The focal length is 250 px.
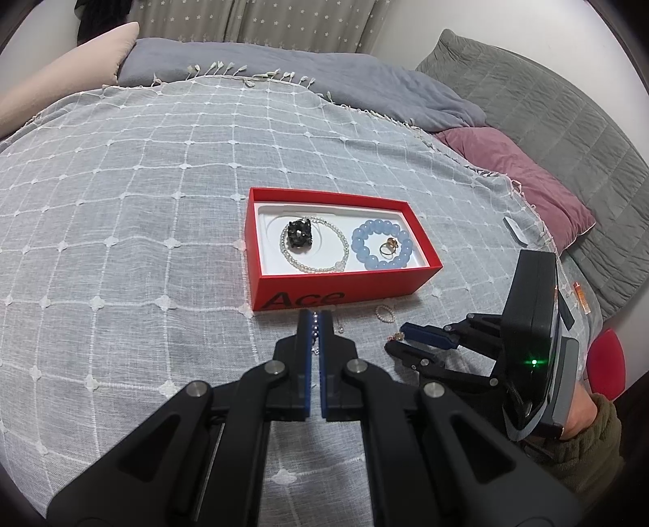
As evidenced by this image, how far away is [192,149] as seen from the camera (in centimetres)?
31.9

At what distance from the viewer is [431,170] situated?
51.4cm

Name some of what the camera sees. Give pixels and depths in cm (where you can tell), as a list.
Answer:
- grey blanket [568, 122]
- red box [349, 292]: 21.4 cm

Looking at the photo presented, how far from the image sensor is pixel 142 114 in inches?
14.10

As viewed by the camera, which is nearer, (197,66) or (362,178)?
(362,178)

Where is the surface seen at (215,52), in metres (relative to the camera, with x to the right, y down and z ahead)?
(-0.319, -0.660, 0.566)

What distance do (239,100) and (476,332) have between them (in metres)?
0.621

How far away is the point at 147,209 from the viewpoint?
229 millimetres

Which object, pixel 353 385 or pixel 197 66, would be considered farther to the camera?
pixel 197 66

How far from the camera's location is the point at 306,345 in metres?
0.091

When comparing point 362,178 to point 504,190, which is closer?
point 362,178

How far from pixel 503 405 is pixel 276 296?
0.187 metres

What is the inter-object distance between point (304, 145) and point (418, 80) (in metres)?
1.082

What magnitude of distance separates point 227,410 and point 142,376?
0.432ft

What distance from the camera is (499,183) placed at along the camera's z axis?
596 mm

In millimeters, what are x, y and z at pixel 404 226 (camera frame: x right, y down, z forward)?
(102, -32, 267)

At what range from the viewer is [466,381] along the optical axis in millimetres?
139

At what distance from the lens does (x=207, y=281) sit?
20.4 cm
